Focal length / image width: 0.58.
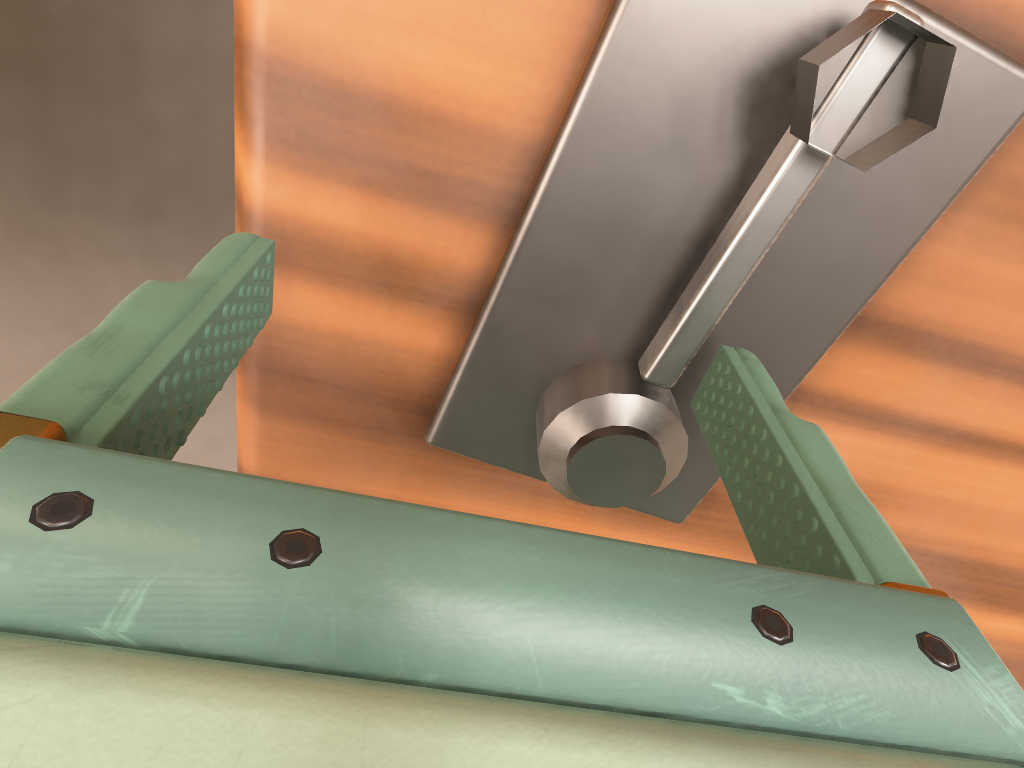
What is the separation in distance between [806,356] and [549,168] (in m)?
0.094

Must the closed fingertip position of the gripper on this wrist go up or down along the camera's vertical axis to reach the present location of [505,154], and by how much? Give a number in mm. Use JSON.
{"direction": "up", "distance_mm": 46}

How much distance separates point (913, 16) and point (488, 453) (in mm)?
152

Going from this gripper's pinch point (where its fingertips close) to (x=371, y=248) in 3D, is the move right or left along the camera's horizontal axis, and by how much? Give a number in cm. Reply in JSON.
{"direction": "left", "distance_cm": 3.7}

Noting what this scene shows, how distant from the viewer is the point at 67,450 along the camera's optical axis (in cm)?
6.0

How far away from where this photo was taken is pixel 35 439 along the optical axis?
60 mm

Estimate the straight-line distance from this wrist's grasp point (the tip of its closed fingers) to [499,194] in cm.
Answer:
3.9

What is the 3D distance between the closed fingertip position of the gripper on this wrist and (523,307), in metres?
0.020

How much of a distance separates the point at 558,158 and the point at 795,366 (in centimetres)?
9.5

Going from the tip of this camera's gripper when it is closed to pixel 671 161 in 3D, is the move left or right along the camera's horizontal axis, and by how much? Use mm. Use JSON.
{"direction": "right", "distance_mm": 42}

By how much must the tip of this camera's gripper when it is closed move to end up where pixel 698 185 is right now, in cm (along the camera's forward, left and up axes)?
(-0.2, -4.9, 3.5)

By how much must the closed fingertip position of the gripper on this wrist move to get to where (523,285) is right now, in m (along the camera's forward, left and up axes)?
(0.014, -0.006, 0.013)

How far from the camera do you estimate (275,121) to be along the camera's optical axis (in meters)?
0.154

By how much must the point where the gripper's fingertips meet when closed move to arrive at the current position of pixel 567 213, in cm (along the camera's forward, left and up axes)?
(0.2, -1.7, 3.0)

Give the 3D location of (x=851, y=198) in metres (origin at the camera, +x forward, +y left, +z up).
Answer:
(0.151, -0.085, 0.047)

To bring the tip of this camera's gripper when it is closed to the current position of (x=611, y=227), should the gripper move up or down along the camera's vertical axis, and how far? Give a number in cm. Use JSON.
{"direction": "up", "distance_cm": 2.7}

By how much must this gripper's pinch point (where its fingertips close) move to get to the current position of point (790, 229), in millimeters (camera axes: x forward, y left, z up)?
(4, -75, 26)

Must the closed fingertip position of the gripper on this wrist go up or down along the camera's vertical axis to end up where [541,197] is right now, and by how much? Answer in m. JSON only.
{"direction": "up", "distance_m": 0.033}

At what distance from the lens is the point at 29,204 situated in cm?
91.9

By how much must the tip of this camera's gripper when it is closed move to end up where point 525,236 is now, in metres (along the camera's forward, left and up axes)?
(0.006, -0.006, 0.025)
